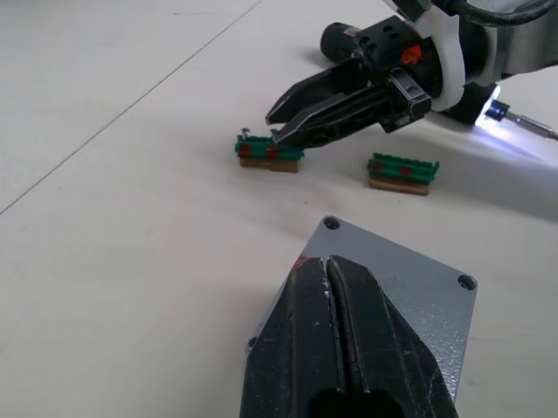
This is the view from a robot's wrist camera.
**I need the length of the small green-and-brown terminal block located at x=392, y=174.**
about 44 millimeters

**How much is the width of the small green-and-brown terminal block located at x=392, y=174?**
about 23 millimeters

